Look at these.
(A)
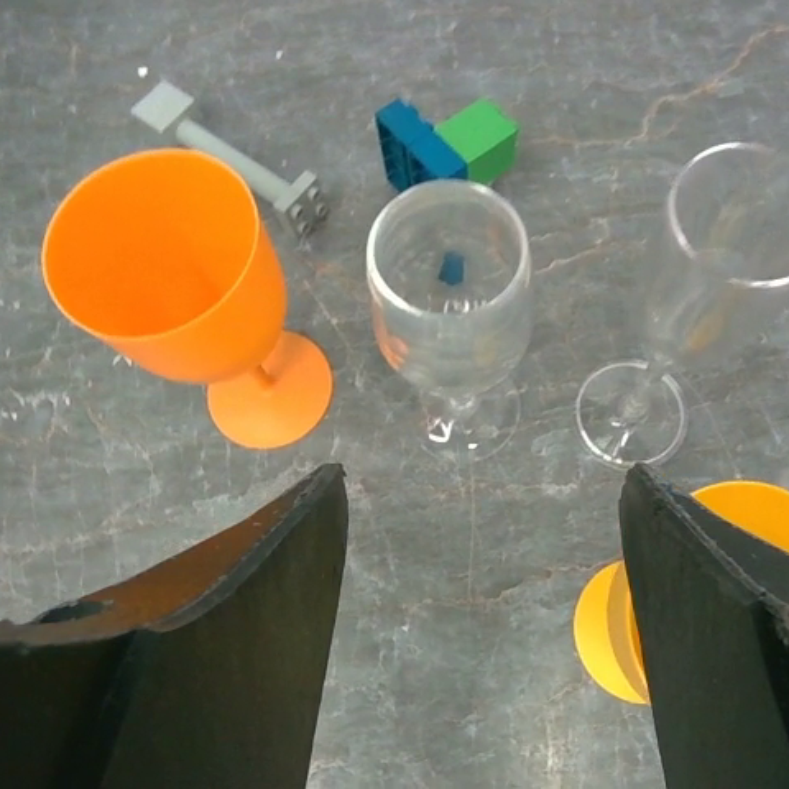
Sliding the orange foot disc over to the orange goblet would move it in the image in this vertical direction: up.
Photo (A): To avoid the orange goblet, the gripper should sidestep right.
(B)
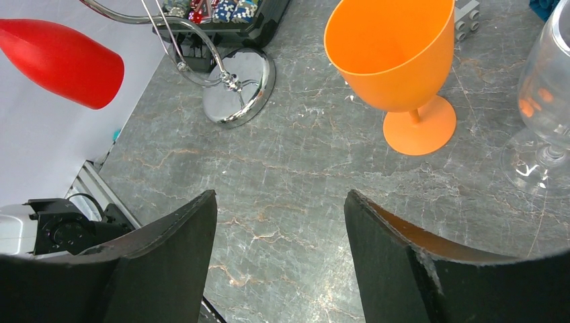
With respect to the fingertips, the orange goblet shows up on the right side of the frame.
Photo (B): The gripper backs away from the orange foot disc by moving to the left.
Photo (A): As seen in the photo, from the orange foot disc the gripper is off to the right.
